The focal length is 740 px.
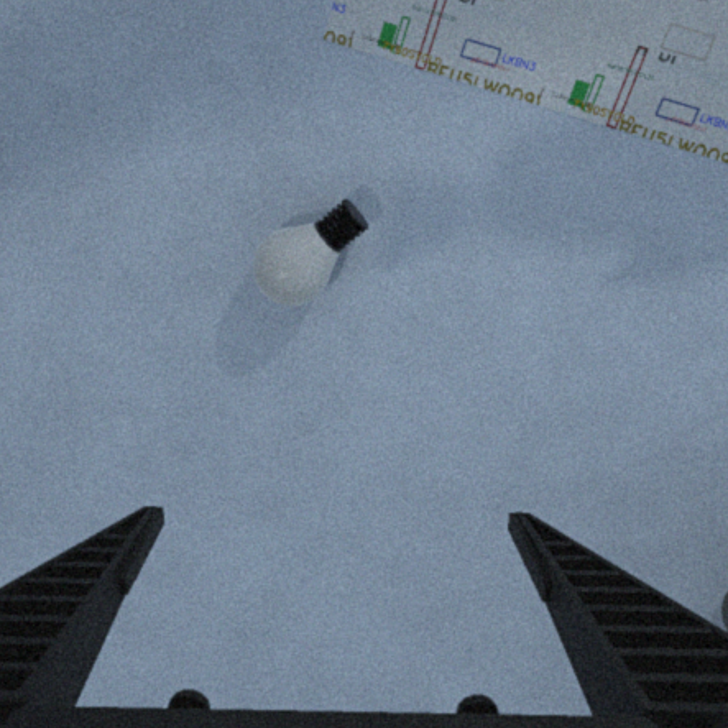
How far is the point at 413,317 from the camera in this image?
280 mm

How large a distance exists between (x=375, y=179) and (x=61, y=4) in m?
0.132

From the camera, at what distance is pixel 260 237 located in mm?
278

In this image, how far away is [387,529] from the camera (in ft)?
1.011

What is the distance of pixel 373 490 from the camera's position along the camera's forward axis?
11.95 inches

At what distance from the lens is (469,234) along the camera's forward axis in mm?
267

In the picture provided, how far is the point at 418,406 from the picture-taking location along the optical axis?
11.42 inches

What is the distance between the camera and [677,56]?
0.241 meters

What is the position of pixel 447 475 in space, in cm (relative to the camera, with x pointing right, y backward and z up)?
(3.3, -29.7, -4.5)

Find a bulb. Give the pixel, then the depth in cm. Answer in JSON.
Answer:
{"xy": [304, 255], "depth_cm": 25.3}

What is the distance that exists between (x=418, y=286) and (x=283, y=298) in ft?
0.171

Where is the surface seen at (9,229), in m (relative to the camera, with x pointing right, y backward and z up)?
(-0.144, -0.292, 0.055)

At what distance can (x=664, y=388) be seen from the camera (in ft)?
0.901

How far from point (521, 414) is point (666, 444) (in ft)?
0.176
